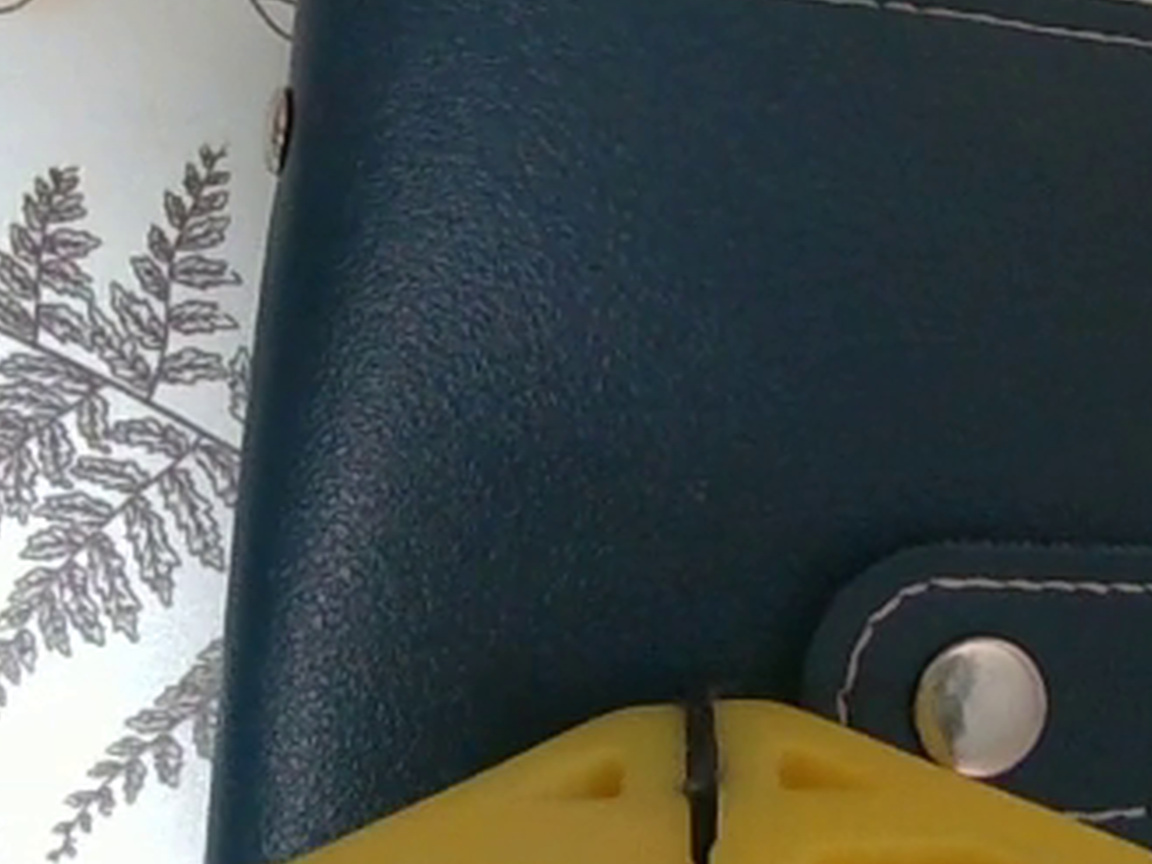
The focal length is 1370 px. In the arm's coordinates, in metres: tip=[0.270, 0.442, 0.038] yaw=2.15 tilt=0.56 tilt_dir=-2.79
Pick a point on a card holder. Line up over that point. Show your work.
Card holder: at (747, 358)
Spot straight below the gripper: (662, 703)
Offset right in the picture ~ 0.004 m
Offset up in the picture ~ 0.027 m
Picture right, in the arm's axes = (cos(yaw), sin(yaw)) = (cos(2.15), sin(2.15)) = (-0.547, 0.837)
Picture up, in the arm's axes = (-sin(yaw), cos(yaw)) = (-0.837, -0.547)
Move = offset right * picture right + offset up * picture up = 0.004 * (-0.547, 0.837) + 0.027 * (-0.837, -0.547) = (-0.025, -0.011) m
Goal = tip + move = (0.270, 0.442) + (-0.025, -0.011) = (0.245, 0.431) m
Distance to move = sqrt((-0.025)**2 + (-0.011)**2) = 0.027 m
Lined up before moving (within 0.02 m)? 0.027 >= 0.02, so no
